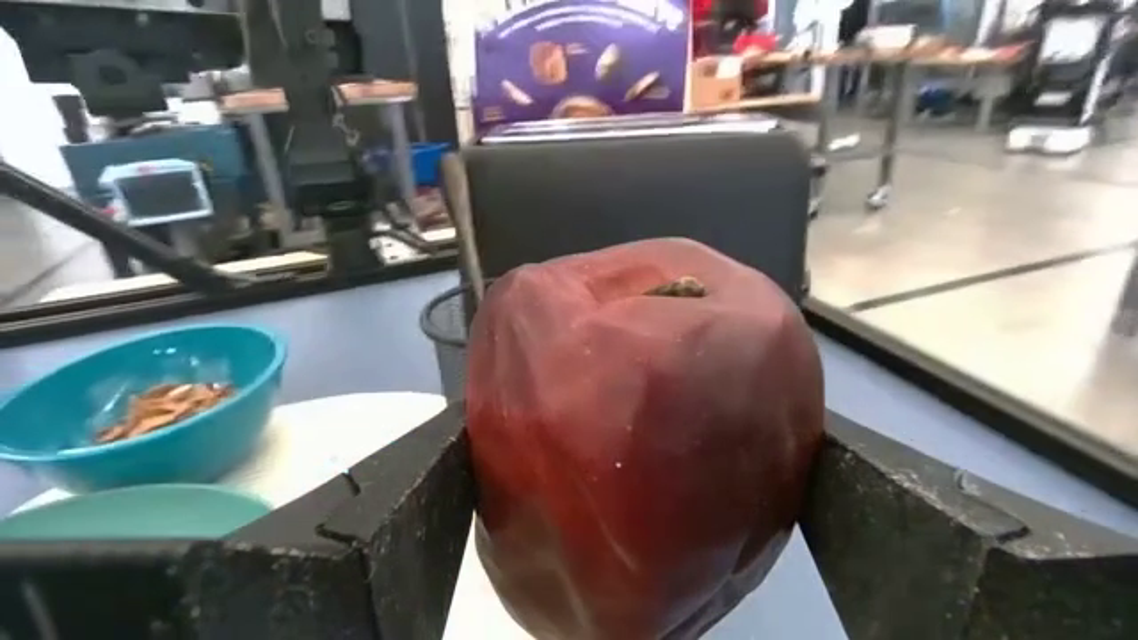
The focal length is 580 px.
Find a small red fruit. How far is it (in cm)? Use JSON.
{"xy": [644, 443], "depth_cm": 7.4}
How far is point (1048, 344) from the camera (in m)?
2.162
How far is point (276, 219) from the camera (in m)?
2.667
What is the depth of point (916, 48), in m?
3.435
